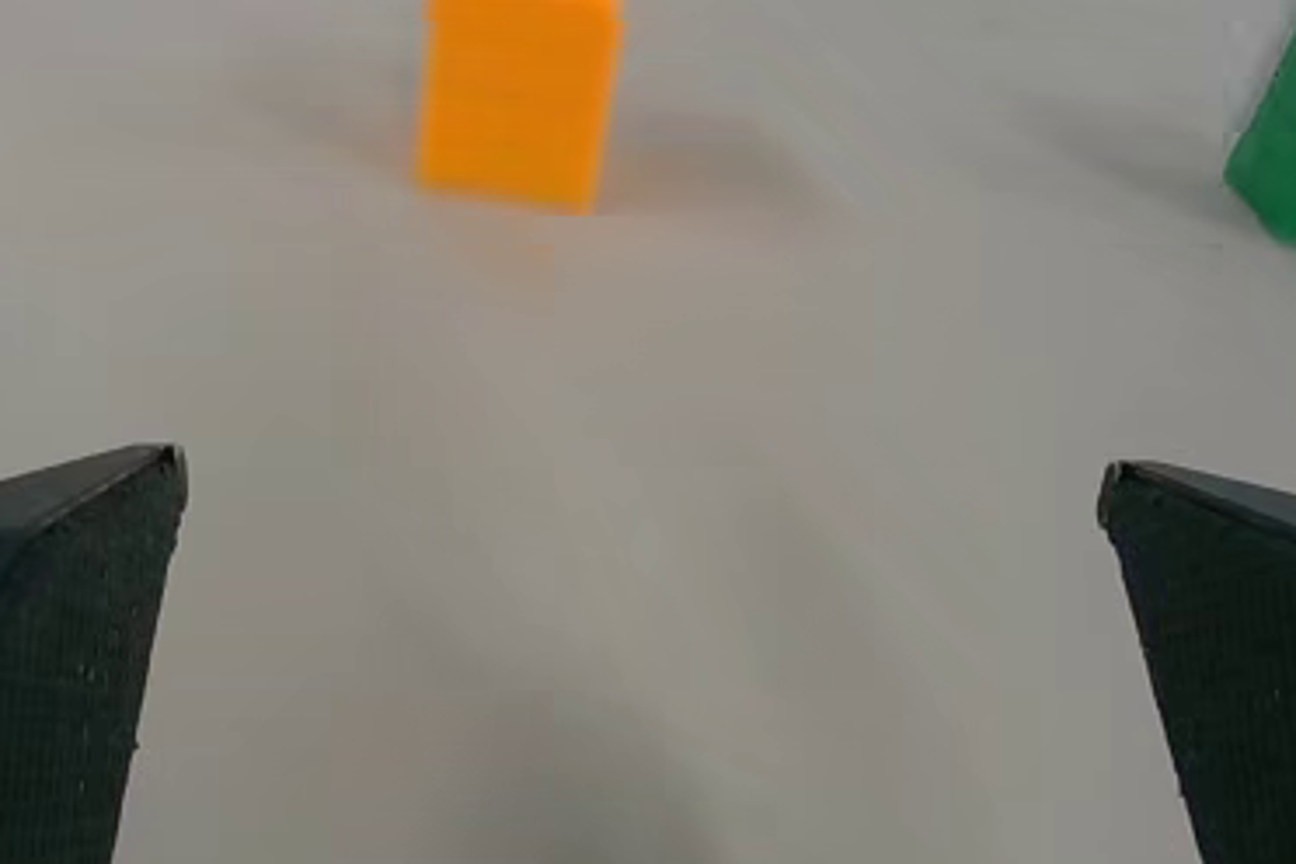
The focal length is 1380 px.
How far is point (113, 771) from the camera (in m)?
0.088
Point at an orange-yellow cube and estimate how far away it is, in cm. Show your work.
Position in the image: (524, 50)
Endpoints: (428, 41), (614, 64)
Apparent span = √((614 - 428)² + (64 - 41)²) = 187 px
True span ≈ 3.0 cm
Depth = focal length × true span / apparent span = 1380 × 3.0 / 187 = 22.1 cm
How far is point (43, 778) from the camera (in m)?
0.076
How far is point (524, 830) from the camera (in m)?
0.124
